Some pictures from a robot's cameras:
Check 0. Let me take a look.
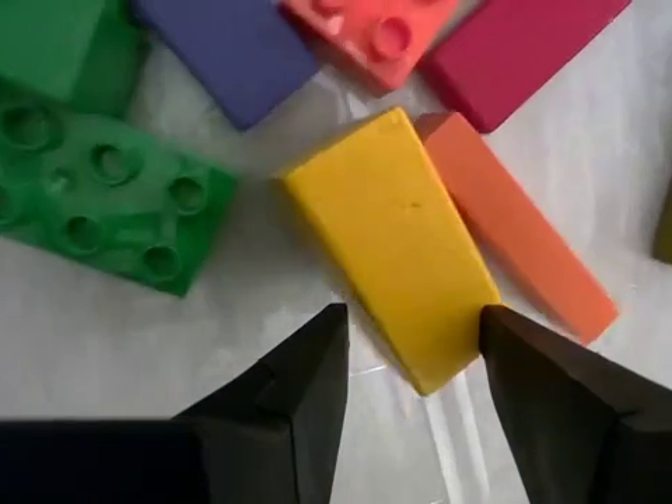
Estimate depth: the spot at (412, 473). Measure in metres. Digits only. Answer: 0.146
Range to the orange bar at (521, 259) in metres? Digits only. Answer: 0.115
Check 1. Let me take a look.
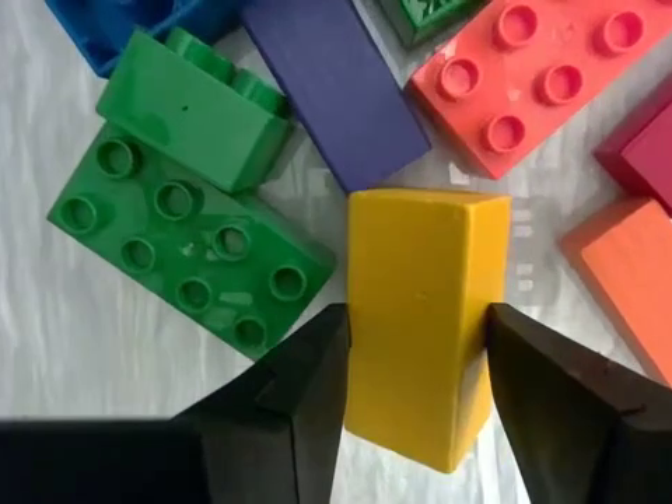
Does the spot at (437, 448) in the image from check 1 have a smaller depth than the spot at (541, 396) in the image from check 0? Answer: No.
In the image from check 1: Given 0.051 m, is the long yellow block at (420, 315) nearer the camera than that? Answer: No.
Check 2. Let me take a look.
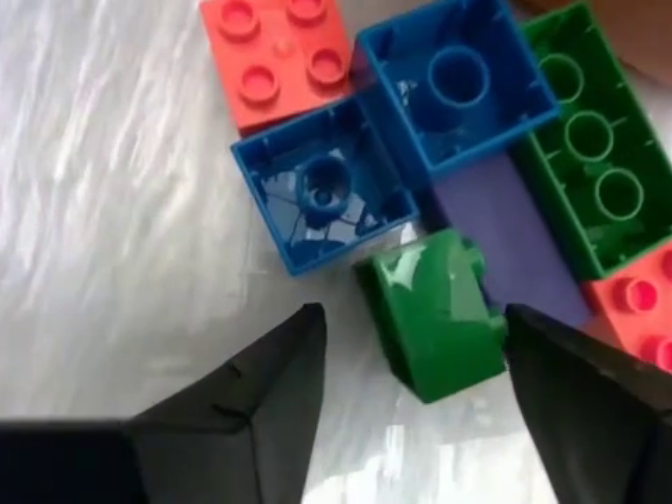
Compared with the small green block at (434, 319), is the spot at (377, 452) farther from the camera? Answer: Yes.
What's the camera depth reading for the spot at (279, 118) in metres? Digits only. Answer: 0.107
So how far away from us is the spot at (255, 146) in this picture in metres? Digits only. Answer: 0.104
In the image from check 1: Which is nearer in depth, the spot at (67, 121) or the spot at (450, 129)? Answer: spot at (450, 129)
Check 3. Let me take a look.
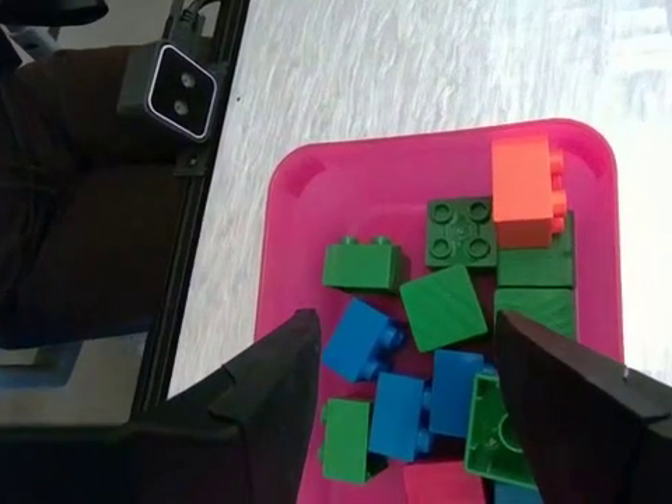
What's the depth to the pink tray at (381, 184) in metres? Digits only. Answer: 0.231
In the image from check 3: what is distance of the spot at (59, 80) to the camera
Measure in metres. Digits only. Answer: 0.646
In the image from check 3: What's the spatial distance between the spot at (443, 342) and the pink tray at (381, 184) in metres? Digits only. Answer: 0.087
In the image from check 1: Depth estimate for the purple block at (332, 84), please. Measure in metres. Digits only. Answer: 0.106
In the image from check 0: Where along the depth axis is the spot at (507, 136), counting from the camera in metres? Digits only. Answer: 0.124
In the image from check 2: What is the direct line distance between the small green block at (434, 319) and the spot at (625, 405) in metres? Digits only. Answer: 0.040
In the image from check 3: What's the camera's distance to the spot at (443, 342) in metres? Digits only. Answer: 0.185
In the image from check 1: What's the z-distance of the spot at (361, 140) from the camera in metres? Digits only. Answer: 0.108
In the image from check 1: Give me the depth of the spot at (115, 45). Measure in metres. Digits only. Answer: 0.107
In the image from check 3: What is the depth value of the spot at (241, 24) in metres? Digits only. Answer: 0.314
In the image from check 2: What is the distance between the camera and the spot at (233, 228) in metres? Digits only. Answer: 0.124
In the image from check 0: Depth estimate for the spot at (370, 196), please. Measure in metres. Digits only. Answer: 0.092
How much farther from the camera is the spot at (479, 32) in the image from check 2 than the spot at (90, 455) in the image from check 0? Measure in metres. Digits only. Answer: 0.063
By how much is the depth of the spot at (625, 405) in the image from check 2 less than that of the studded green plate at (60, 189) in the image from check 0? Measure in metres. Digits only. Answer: 0.032
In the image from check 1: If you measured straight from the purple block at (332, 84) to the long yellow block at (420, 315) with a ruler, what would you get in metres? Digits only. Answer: 0.056
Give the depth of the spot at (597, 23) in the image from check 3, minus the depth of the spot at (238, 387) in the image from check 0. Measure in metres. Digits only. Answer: 0.147
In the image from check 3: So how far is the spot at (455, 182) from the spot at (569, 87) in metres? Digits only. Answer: 0.073
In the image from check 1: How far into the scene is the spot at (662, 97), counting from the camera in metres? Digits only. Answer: 0.108
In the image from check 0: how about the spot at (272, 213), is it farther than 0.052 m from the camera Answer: Yes.
